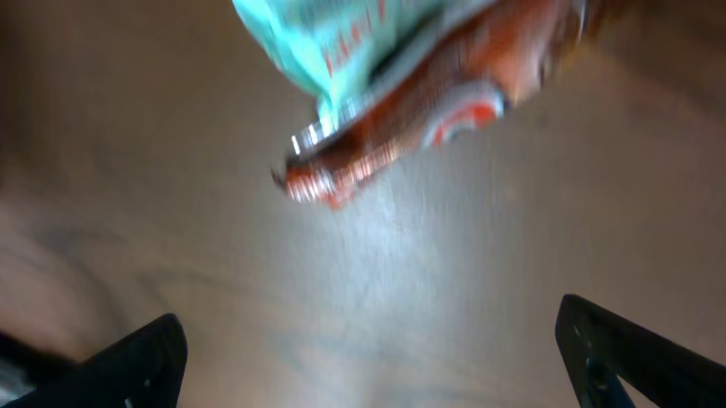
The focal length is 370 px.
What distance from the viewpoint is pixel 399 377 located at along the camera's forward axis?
0.808 ft

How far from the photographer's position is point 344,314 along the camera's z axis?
9.33 inches

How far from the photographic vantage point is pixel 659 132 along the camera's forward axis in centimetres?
14.6

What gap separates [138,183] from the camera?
0.790ft

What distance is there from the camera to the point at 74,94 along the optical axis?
226 millimetres

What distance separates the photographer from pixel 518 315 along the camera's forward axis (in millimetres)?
200

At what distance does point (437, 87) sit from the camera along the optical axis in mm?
123

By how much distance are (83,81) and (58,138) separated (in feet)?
0.180

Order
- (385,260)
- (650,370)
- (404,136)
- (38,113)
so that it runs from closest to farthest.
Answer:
1. (650,370)
2. (404,136)
3. (385,260)
4. (38,113)

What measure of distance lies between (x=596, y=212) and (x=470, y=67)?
100 millimetres

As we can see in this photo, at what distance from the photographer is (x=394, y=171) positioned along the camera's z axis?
186 mm

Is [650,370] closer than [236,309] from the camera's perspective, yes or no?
Yes

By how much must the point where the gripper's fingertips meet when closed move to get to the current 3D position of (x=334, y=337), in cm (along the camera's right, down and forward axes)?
(-1.7, 5.6, 15.4)

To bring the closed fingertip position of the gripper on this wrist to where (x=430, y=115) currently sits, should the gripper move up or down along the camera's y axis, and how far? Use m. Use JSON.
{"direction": "up", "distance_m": 0.064}

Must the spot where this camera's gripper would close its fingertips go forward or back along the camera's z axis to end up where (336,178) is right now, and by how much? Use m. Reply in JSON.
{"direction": "forward", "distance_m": 0.053}

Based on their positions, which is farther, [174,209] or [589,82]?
[174,209]

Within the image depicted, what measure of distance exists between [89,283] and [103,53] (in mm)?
200

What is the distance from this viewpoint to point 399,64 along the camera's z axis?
130 millimetres

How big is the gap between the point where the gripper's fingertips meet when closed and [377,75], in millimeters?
91

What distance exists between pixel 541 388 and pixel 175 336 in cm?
21.3

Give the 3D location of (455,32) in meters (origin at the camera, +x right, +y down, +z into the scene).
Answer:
(0.031, -0.055, 0.118)

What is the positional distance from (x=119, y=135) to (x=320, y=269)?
0.495 feet

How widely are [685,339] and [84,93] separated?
357 mm

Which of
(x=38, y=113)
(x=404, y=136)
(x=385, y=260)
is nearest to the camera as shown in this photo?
(x=404, y=136)

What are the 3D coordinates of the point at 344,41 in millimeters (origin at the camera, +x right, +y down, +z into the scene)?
(-5, -57, 130)

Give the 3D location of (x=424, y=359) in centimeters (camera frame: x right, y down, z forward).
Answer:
(4.1, 10.0, 23.3)
